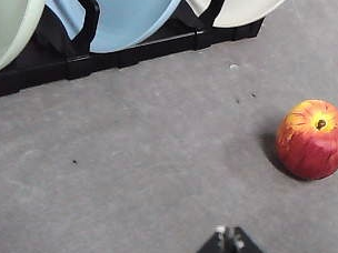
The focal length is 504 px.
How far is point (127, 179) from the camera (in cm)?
43.3
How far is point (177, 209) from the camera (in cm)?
42.9
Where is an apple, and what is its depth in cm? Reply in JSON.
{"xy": [316, 139], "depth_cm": 45.8}
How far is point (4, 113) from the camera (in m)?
0.44
